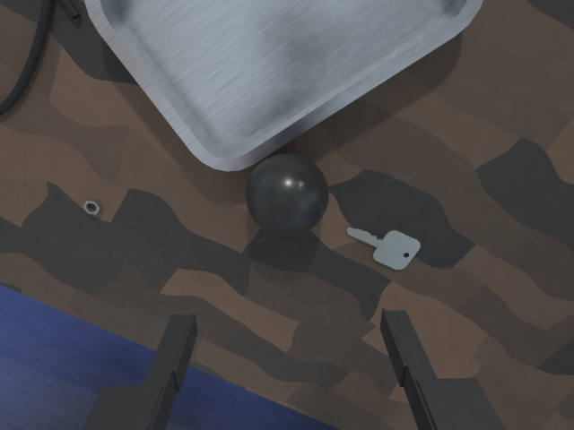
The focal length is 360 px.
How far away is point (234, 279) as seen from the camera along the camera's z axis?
10.66 inches

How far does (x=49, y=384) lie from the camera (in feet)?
1.500

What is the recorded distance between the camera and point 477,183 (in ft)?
0.772

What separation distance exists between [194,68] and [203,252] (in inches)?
4.89

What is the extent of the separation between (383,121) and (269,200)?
8.8 centimetres

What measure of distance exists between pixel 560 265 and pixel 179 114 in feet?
0.925

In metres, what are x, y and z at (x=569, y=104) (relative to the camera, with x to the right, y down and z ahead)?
(0.168, -0.066, 0.213)

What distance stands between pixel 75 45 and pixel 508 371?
0.399m

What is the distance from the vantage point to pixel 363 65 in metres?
0.203

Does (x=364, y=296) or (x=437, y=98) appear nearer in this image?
(x=437, y=98)

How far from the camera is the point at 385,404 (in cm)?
32.8

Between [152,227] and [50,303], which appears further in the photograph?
[50,303]

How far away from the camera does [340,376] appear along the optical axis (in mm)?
314

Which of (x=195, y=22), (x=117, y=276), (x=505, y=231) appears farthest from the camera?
(x=117, y=276)

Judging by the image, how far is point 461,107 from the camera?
0.215 meters

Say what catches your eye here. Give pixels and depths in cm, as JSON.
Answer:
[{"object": "nut", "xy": [91, 209], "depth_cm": 24.4}, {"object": "key", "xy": [389, 246], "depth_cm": 25.3}, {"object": "ball", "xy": [287, 194], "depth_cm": 18.9}]

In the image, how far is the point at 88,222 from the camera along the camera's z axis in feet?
0.825

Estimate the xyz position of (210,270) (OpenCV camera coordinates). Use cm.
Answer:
(-5.7, 4.1, 26.7)
